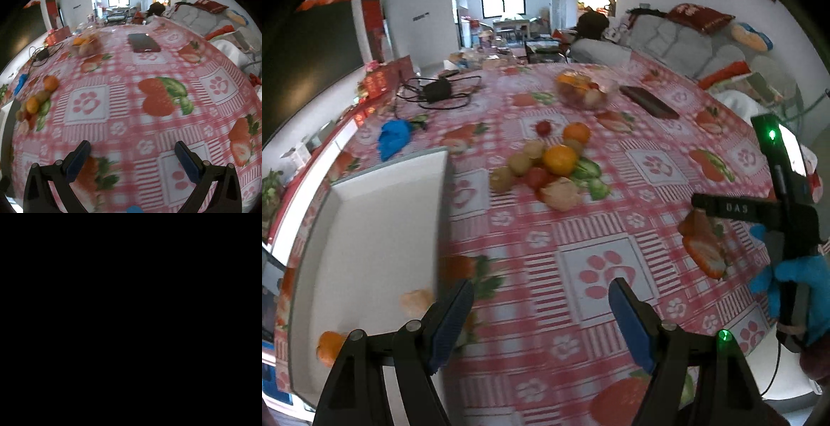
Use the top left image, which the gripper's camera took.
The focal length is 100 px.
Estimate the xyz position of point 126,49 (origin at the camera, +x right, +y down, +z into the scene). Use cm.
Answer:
(-1.4, -17.0, 23.8)

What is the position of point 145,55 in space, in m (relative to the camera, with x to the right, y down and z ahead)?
(0.033, -0.136, 0.218)

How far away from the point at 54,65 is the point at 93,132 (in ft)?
0.981

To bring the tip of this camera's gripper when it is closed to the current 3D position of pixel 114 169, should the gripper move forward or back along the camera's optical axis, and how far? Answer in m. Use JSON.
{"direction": "back", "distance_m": 0.029}

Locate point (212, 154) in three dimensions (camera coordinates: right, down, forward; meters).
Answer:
(0.113, 0.060, 0.097)

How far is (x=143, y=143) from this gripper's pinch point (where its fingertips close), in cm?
1.8

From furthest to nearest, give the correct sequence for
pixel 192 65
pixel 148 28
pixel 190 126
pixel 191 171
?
1. pixel 148 28
2. pixel 192 65
3. pixel 190 126
4. pixel 191 171

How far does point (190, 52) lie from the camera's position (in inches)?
8.11

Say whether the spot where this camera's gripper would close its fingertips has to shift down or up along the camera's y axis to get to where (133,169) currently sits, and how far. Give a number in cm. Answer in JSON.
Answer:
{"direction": "down", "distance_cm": 2.8}

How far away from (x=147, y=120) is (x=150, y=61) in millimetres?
144

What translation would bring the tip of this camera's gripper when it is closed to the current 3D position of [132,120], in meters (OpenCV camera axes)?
(0.000, -0.025, 0.002)

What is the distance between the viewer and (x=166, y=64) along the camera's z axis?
0.642 ft

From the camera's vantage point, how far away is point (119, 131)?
0.407ft

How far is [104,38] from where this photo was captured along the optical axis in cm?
20.8

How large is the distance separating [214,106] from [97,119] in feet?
0.642

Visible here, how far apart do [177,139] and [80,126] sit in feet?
0.427

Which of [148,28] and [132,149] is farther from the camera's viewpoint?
[148,28]

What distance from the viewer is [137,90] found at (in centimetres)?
15.8

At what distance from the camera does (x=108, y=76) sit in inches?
7.00

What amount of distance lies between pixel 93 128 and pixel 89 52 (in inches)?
8.39

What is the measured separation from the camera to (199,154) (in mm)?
102

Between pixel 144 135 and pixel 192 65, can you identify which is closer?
pixel 144 135

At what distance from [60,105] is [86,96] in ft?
0.179

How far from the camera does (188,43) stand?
212 mm

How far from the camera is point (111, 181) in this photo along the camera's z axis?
0.092 metres

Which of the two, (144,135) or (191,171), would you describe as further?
(144,135)

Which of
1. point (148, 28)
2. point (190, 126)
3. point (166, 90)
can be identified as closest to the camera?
point (190, 126)
